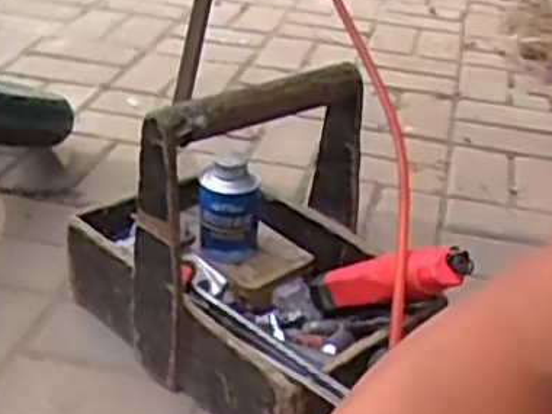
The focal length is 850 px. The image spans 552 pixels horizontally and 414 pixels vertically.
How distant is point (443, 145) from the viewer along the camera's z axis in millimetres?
1324

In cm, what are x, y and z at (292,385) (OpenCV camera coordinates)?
(1.4, 14.8, 69.9)

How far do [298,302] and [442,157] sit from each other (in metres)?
0.496

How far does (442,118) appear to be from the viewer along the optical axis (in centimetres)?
141.7

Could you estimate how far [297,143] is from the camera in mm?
1244

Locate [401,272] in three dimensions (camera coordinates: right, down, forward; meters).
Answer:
(0.114, 0.059, 0.767)

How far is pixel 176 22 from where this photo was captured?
61.74 inches

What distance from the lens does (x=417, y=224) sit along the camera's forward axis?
3.727ft

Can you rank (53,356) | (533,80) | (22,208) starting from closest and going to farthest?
(53,356) < (22,208) < (533,80)

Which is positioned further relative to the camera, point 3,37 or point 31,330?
point 3,37

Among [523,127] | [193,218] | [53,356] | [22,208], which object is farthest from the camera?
[523,127]

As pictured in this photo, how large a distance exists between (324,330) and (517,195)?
0.472m

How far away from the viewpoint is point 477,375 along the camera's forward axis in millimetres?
286

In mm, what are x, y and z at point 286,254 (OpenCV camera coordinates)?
(12, 53, 937)

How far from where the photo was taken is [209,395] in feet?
2.565

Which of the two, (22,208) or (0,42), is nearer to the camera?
(22,208)

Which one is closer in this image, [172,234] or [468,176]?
[172,234]

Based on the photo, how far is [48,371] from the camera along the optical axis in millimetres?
835

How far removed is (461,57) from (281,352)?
3.382ft

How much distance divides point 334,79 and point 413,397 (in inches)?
21.21

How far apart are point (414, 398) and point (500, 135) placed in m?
1.139

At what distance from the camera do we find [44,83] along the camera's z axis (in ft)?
4.633

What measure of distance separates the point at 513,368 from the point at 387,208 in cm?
87.3
